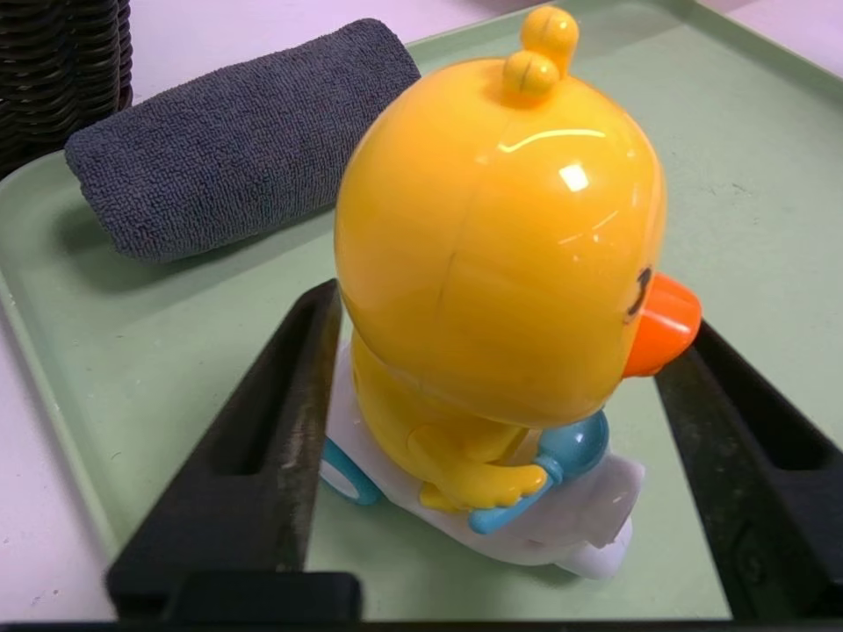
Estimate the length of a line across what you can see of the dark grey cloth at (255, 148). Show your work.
Physical size ~ 5.4 cm
Edges: (223, 67), (286, 223)
Size in pixels = sqrt((286 - 223)**2 + (223 - 67)**2) = 168 px
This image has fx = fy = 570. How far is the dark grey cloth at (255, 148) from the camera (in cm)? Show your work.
Depth = focal length * physical size / size in pixels = 570 * 5.4 / 168 = 18.3 cm
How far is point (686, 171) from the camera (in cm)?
25.6
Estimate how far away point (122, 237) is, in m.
0.166
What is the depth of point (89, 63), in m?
0.191
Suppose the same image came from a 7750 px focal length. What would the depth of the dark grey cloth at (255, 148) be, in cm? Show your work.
Depth = focal length * physical size / size in pixels = 7750 * 5.4 / 168 = 249.1 cm
